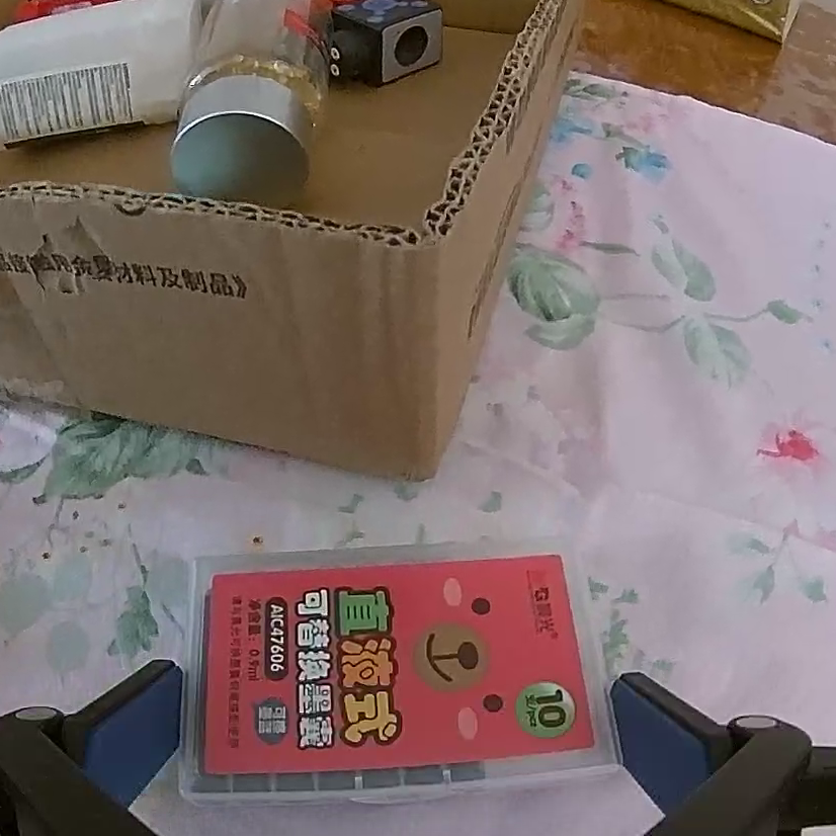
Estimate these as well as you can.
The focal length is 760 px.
the depth move for the red label at (416, 664) to reach the pink floral cloth at (759, 375), relative to the camera, is farther
Since the grey lid at (242, 139) won't move, the red label at (416, 664) must go to the left in the image to meet it.
The grey lid at (242, 139) is offset from the pink floral cloth at (759, 375), in the camera's directions, by 147 mm left, 60 mm up and 19 mm back.
